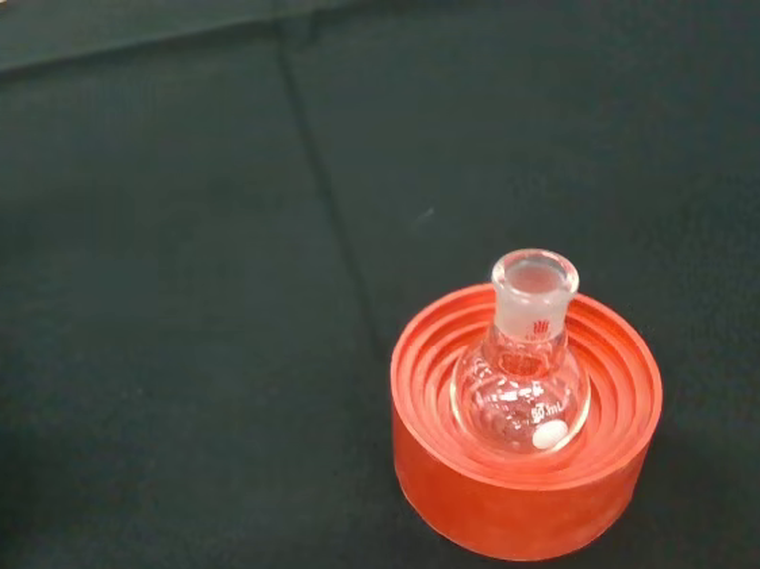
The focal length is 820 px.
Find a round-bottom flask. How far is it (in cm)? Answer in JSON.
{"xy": [522, 377], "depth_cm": 27.8}
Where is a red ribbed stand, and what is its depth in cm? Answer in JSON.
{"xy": [514, 481], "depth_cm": 26.8}
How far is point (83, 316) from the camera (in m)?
0.393
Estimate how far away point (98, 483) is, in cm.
33.4
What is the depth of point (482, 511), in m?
0.280
